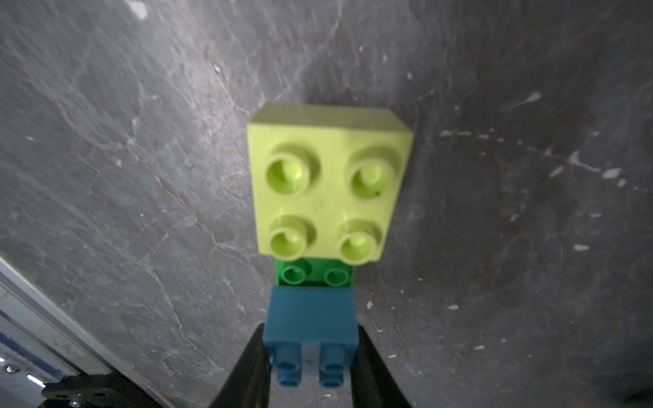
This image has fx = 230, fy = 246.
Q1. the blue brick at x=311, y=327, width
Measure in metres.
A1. 0.032 metres

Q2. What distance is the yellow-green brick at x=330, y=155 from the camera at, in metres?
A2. 0.049 metres

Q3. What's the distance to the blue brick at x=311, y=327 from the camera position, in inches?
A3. 3.2 inches

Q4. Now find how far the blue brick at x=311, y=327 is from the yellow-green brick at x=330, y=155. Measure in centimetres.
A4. 6.0 centimetres

